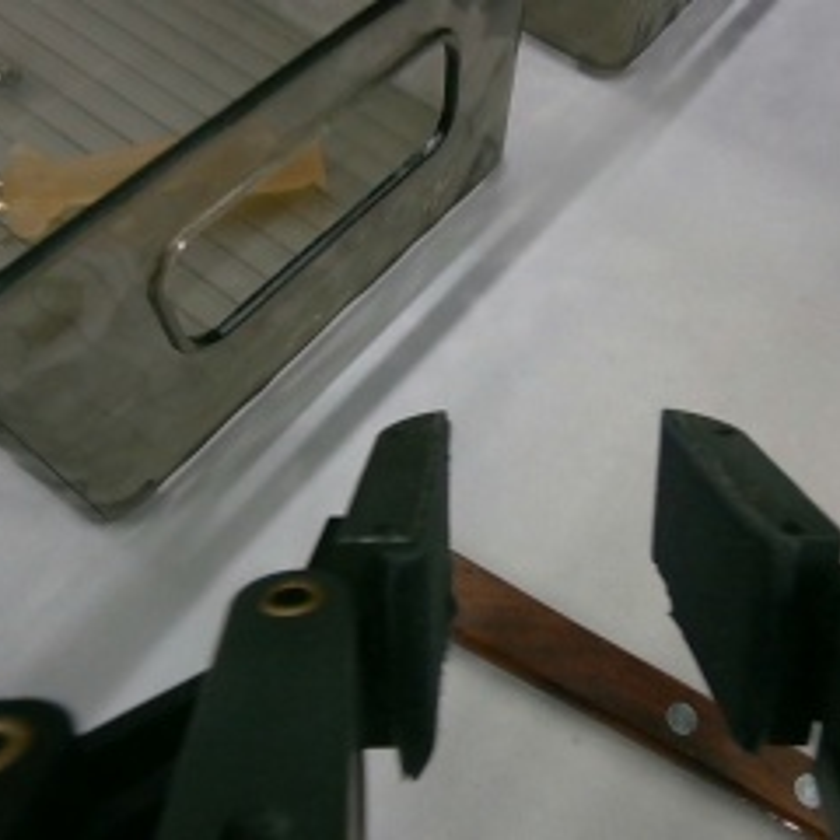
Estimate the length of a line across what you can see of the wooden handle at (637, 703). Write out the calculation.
Physical size ≈ 1.3 cm
Endpoints: (622, 730), (657, 669)
Apparent size = sqrt((657 - 622)^2 + (730 - 669)^2) = 70 px
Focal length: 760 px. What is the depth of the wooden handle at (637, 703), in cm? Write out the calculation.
Distance = focal length * physical size / apparent size = 760 * 1.3 / 70 = 14.1 cm
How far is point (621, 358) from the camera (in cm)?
19.3
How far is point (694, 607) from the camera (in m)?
0.092
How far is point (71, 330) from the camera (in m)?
0.116
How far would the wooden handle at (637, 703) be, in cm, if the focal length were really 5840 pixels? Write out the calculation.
Distance = focal length * physical size / apparent size = 5840 * 1.3 / 70 = 108.5 cm
